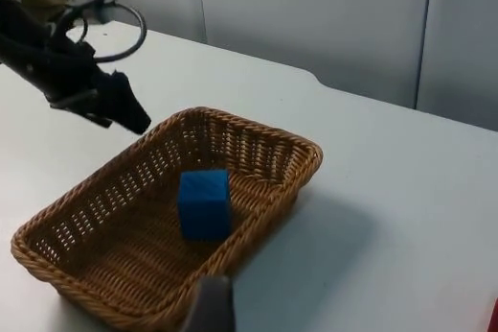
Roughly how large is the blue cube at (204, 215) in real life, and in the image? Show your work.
True span ≈ 7.2 cm
Edges: (202, 171), (206, 240)
Span in the image = sqrt((206 - 202)^2 + (240 - 171)^2) = 69 px
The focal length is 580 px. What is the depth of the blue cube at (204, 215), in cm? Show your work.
Depth = focal length * true span / span in the image = 580 * 7.2 / 69 = 60.5 cm
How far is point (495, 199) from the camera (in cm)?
63.1
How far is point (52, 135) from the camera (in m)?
0.826
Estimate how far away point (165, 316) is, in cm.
46.3
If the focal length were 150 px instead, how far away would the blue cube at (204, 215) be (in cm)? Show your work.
Depth = focal length * true span / span in the image = 150 * 7.2 / 69 = 15.7 cm
